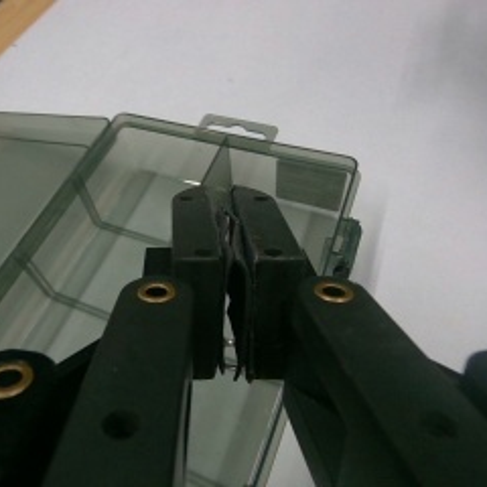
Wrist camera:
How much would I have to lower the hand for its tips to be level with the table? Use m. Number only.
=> 0.105
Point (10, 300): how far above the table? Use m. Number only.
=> 0.017
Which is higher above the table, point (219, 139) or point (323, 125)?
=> point (219, 139)
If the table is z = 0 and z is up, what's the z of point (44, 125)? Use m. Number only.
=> 0.017
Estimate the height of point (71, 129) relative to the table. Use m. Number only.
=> 0.020
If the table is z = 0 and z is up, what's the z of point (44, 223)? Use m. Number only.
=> 0.029
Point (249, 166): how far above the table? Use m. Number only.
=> 0.026
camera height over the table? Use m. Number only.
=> 0.189
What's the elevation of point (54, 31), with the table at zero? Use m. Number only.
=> 0.000
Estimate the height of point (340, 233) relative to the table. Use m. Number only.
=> 0.035
